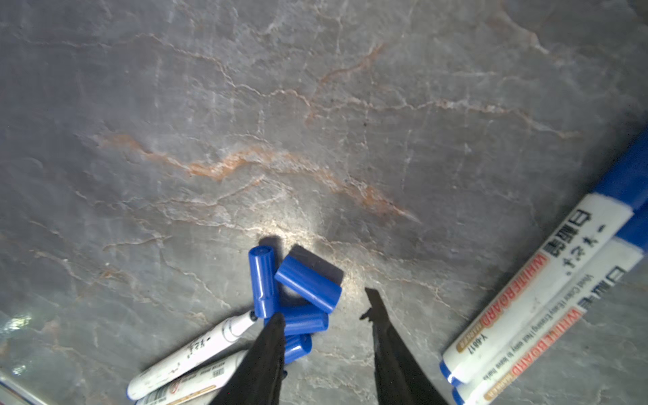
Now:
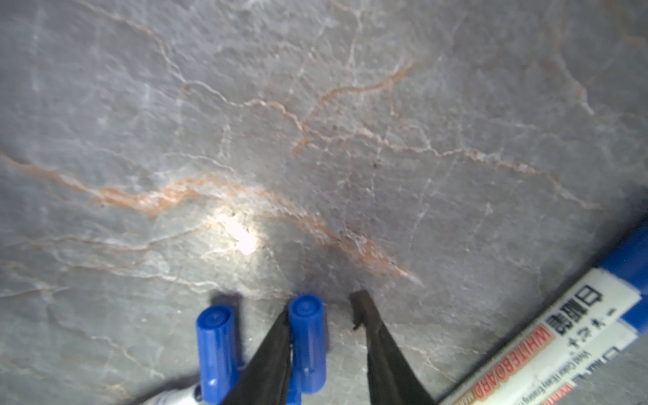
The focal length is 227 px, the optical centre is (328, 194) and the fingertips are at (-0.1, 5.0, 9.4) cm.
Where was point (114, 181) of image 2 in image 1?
[197, 158]
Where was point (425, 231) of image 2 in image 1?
[414, 173]
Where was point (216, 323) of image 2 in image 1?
[261, 253]
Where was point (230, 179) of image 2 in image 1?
[265, 148]
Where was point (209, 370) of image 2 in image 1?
[259, 289]
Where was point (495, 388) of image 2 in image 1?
[500, 314]
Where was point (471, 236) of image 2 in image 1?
[456, 174]
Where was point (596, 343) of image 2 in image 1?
[595, 263]
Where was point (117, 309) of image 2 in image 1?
[199, 251]
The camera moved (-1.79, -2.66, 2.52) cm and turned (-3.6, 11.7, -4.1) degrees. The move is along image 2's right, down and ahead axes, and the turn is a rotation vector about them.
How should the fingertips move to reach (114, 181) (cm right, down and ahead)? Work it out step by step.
Same point in image 1: (197, 158)
Lens distortion: small
Corrected for the turn = (197, 158) rotated by (3.6, -11.7, 4.1) degrees = (127, 123)
Shift in y = 123 - 181 = -58 px
Pixels from centre = 123 - 194 = -71 px
Depth = (focal length * move down - pixels from centre * move ahead) / shift = (227 * (-2.66) - (-71) * 2.52) / (-58) = (-603.82 - (-178.92)) / (-58) = -424.9 / (-58) = 7.3 cm
Right of the camera = (x - centre x) * depth / focal length = (114 - 328) * 7.3 / 227 = -6.9 cm
Down from the camera = (y - centre y) * depth / focal length = (181 - 194) * 7.3 / 227 = -0.4 cm
Offset = (right, down, depth) - fingertips = (-6.9, -0.4, 7.3) - (-0.1, 5.0, 9.4) = (-6.8, -5.4, -2.1) cm
Is that point where the fingertips would close? no
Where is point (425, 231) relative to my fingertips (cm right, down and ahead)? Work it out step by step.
Same point in image 1: (414, 173)
Lens distortion: small
Corrected for the turn = (414, 173) rotated by (3.6, -11.7, 4.1) degrees = (366, 164)
Shift in y = 164 - 231 = -67 px
Pixels from centre = 164 - 194 = -30 px
Depth = (focal length * move down - pixels from centre * move ahead) / shift = (227 * (-2.66) - (-30) * 2.52) / (-67) = (-603.82 - (-75.6)) / (-67) = -528.22 / (-67) = 7.9 cm
Right of the camera = (x - centre x) * depth / focal length = (425 - 328) * 7.9 / 227 = 3.4 cm
Down from the camera = (y - centre y) * depth / focal length = (231 - 194) * 7.9 / 227 = 1.3 cm
Offset = (right, down, depth) - fingertips = (3.4, 1.3, 7.9) - (-0.1, 5.0, 9.4) = (3.5, -3.7, -1.5) cm
Is that point where the fingertips would close? no
